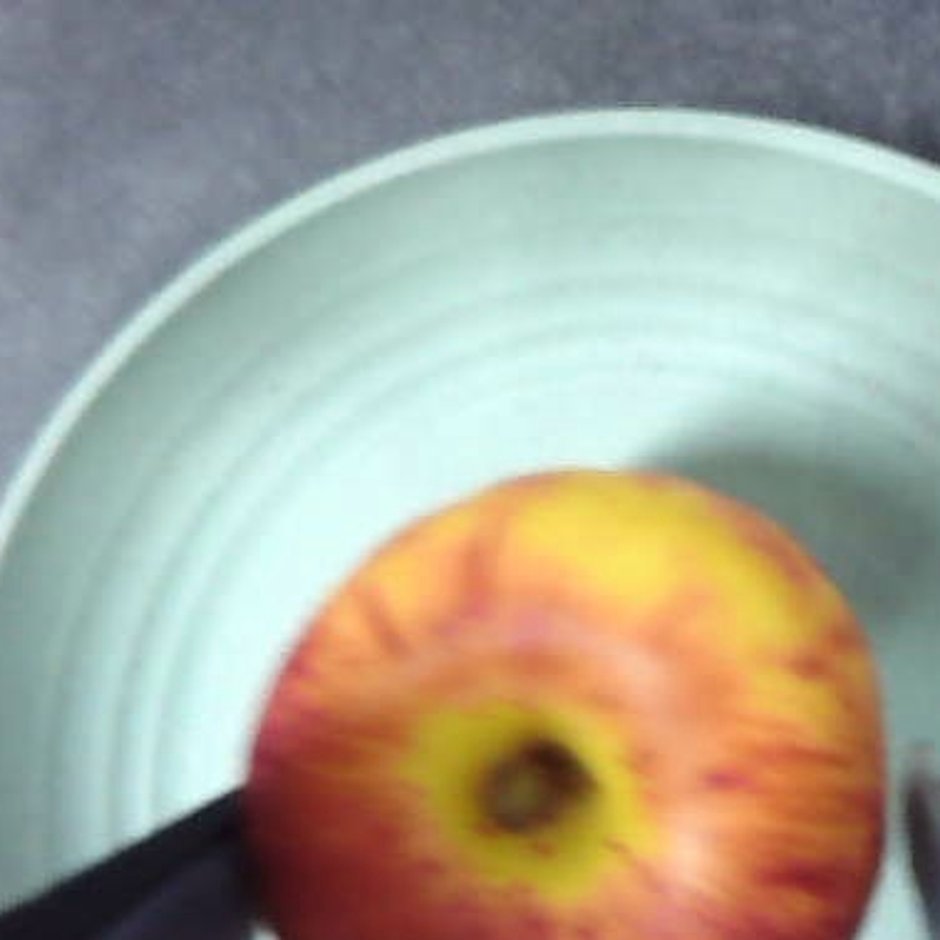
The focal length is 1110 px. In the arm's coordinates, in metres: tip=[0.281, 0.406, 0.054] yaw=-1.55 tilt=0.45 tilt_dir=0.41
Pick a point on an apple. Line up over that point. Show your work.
Apple: pixel (564, 792)
Going straight down, the gripper lands at: (596, 807)
Offset right in the image ≈ 0.001 m
Offset up in the image ≈ 0.005 m
Image right, in the arm's axes = (cos(yaw), sin(yaw)) = (cos(-1.55), sin(-1.55)) = (0.021, -1.000)
Image up, in the arm's axes = (-sin(yaw), cos(yaw)) = (1.000, 0.021)
Move = offset right * image right + offset up * image up = 0.001 * (0.021, -1.000) + 0.005 * (1.000, 0.021) = (0.005, -0.001) m
New position = tip + move = (0.281, 0.406) + (0.005, -0.001) = (0.286, 0.405) m
Length of the move = sqrt(0.005^2 + (-0.001)^2) = 0.005 m
Lined up before moving (within 0.02 m)? 0.005 < 0.02, so yes
